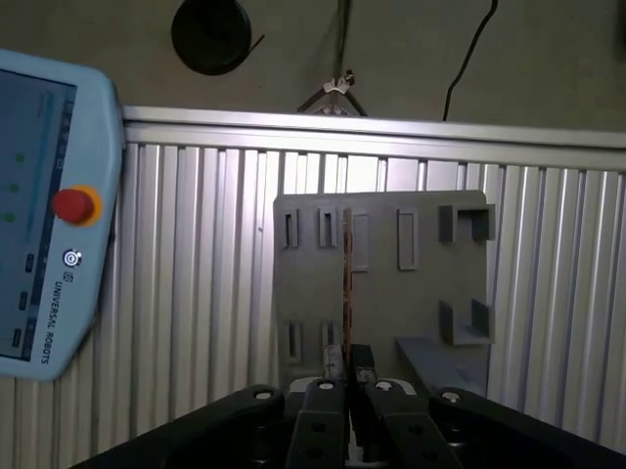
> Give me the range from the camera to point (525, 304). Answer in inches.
15 inches.
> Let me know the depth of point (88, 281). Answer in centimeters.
35 centimeters.
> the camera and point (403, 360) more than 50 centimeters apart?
No.
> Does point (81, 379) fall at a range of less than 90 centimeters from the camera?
Yes.
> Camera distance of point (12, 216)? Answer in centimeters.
35 centimeters.
